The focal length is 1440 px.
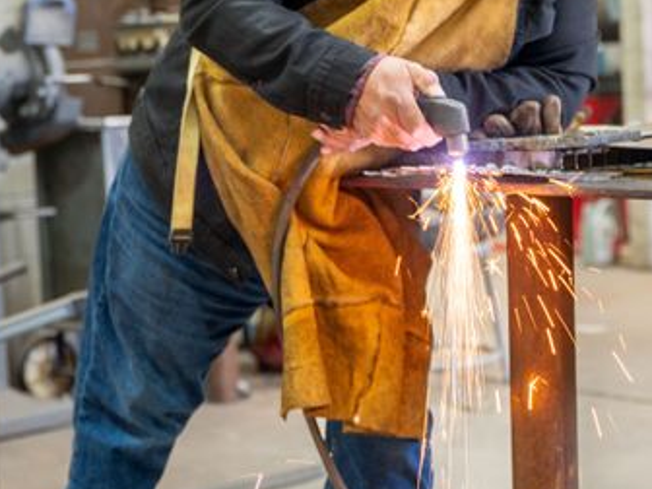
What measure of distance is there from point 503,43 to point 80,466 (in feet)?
2.79

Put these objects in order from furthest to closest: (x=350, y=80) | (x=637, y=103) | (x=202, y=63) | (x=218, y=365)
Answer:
(x=637, y=103) → (x=218, y=365) → (x=202, y=63) → (x=350, y=80)

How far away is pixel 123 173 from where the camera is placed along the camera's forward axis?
217 centimetres

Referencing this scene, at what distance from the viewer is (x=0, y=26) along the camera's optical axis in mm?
6119

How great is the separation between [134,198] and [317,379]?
463mm

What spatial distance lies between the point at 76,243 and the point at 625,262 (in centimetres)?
326

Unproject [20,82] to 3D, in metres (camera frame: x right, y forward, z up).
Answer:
(-1.06, 4.96, 0.56)

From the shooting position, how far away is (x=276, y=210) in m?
1.83

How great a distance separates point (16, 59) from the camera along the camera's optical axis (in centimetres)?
497

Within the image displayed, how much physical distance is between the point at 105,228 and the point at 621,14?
560cm

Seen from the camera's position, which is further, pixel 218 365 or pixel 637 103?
pixel 637 103

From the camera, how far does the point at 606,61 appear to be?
7607 millimetres

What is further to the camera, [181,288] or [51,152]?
[51,152]

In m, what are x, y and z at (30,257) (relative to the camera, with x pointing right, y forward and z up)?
(-1.30, 6.35, -0.05)

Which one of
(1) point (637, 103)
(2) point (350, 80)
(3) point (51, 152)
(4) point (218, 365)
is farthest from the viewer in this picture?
(1) point (637, 103)

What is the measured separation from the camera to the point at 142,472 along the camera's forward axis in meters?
2.08

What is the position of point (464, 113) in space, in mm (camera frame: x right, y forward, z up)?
(156, 1610, 147)

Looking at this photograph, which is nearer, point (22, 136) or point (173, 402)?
point (173, 402)

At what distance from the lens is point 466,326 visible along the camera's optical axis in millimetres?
1895

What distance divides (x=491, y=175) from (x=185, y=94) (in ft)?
1.77

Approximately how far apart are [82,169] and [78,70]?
0.59 meters

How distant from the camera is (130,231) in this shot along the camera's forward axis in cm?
208

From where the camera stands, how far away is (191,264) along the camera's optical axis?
2.03 m
